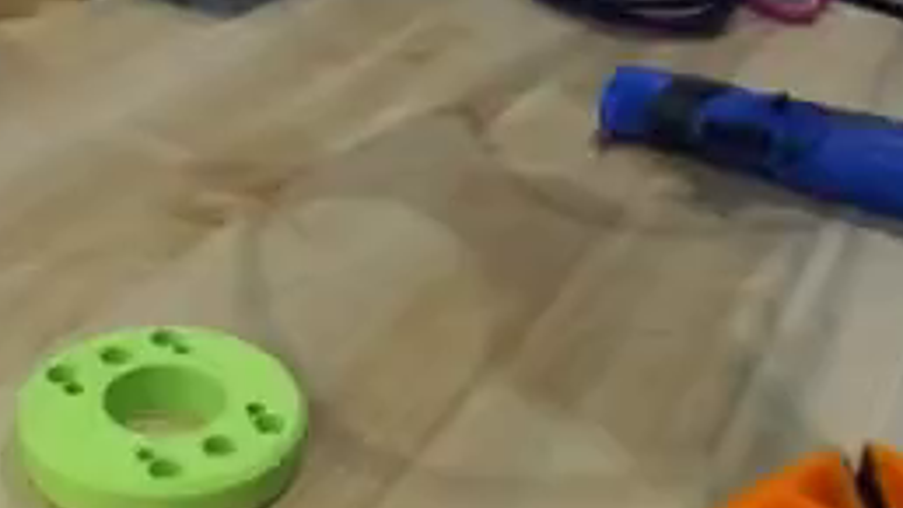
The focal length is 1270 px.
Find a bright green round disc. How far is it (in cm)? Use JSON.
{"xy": [159, 411], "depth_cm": 42.2}
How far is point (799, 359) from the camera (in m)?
0.53
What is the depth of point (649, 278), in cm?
56.2
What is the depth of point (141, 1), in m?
0.70
